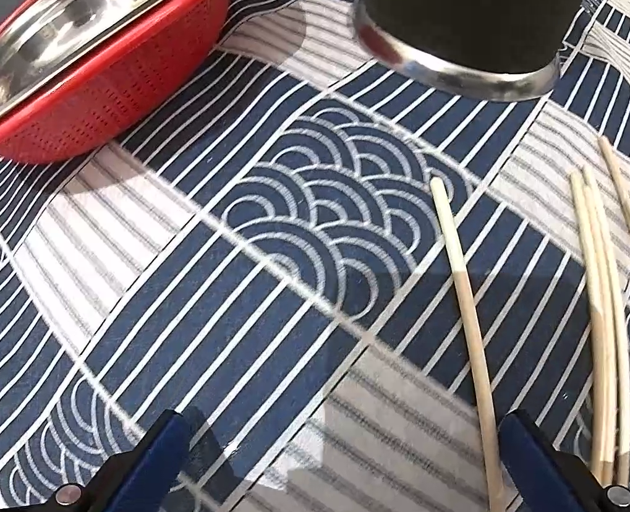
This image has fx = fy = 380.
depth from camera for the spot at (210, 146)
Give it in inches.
6.0 inches
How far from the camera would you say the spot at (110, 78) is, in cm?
11.2 centimetres
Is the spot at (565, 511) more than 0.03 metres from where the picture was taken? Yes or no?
yes
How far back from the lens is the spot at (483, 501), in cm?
9.5 centimetres
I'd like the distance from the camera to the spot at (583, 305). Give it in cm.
11.6 centimetres
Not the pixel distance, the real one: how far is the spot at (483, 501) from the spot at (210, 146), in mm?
168 millimetres
